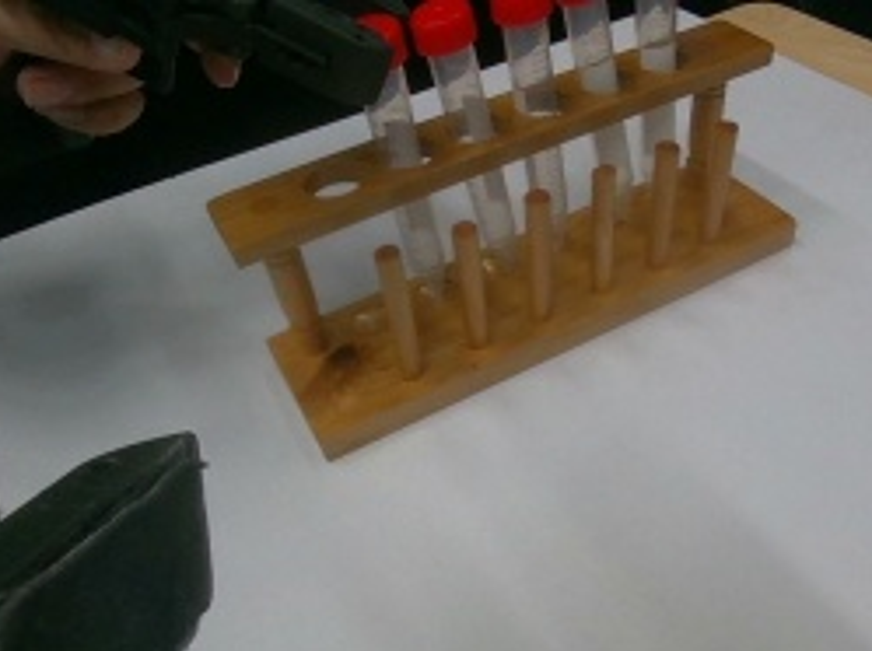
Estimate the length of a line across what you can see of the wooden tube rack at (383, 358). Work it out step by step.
Physical size ≈ 19.4 cm
Edge pixels: (293, 320), (731, 124)
Size in pixels = √((731 - 293)² + (320 - 124)²) = 480 px
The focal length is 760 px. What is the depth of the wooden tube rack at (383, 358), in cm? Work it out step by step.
Distance from the camera = focal length · physical size / size in pixels = 760 · 19.4 / 480 = 30.7 cm
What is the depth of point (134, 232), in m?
0.42
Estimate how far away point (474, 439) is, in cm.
30.1
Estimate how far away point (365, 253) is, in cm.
39.1
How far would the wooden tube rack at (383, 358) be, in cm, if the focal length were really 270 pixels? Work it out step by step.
Distance from the camera = focal length · physical size / size in pixels = 270 · 19.4 / 480 = 10.9 cm
